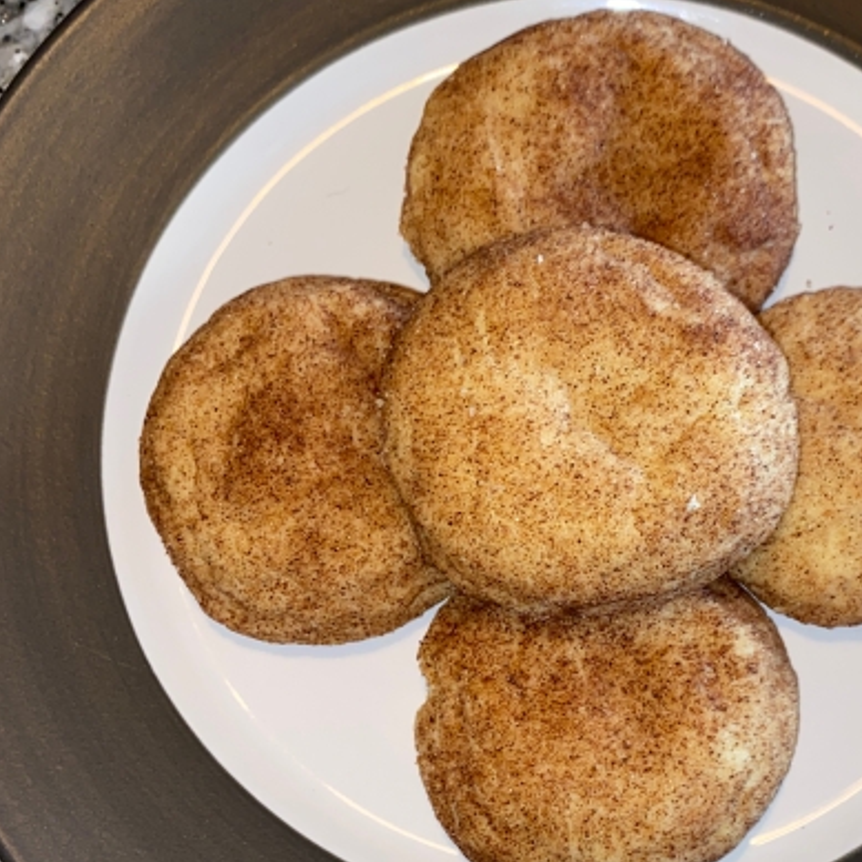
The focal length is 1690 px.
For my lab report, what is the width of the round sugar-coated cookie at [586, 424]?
81 mm
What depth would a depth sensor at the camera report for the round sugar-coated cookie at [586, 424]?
334 mm
